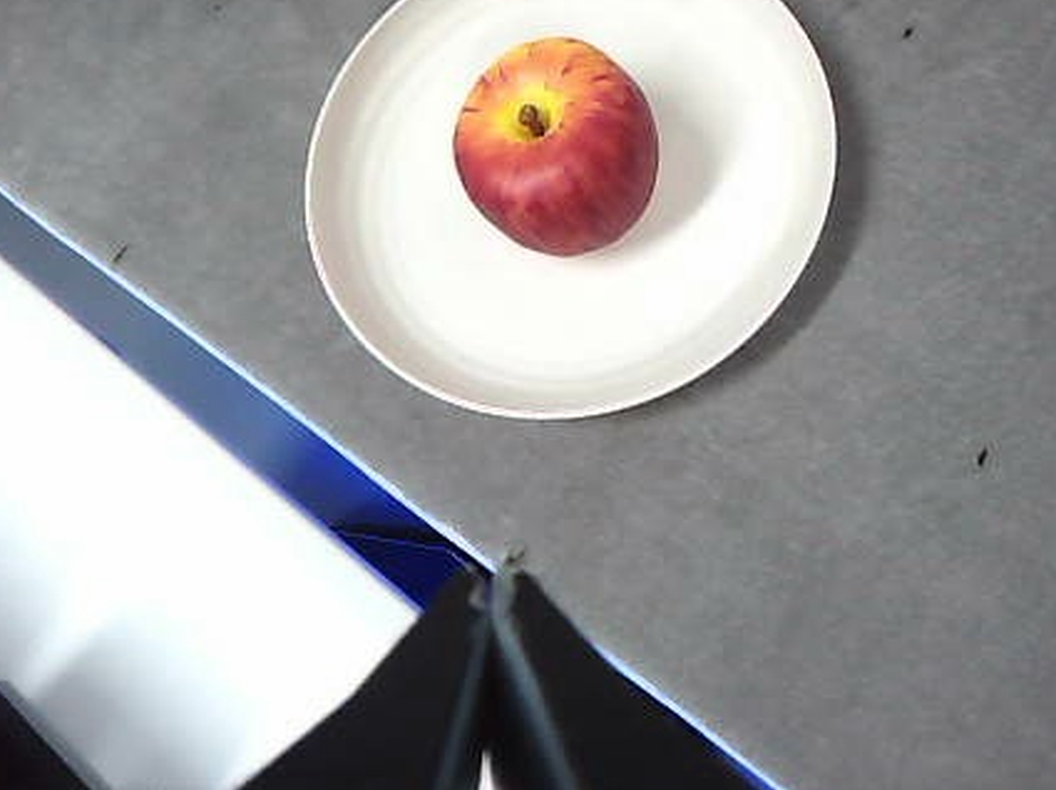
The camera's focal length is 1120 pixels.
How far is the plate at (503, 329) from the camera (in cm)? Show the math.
Real span ≈ 19.8 cm
Opposite edges: (306, 171), (833, 171)
Span in pixels = 833 − 306 = 527 px
Depth = focal length × real span ÷ span in pixels = 1120 × 19.8 ÷ 527 = 42.1 cm
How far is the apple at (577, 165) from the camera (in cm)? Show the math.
Real span ≈ 7.2 cm
Opposite edges: (485, 74), (633, 221)
Span in pixels = √((633 − 485)² + (221 − 74)²) = 209 px
Depth = focal length × real span ÷ span in pixels = 1120 × 7.2 ÷ 209 = 38.6 cm
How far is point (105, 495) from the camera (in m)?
0.444
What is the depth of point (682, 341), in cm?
39.8
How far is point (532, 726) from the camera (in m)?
0.096
